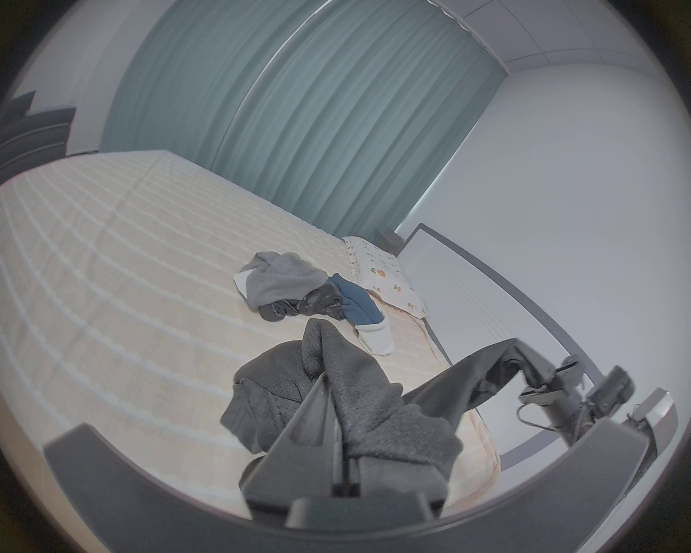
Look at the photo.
From the viewpoint of this photo, the spot at (380, 214) is 1.7 m away.
From the viewpoint of this photo, the spot at (380, 131) is 1.3 m away.
From the viewpoint of this photo, the spot at (402, 344) is 0.7 m away.
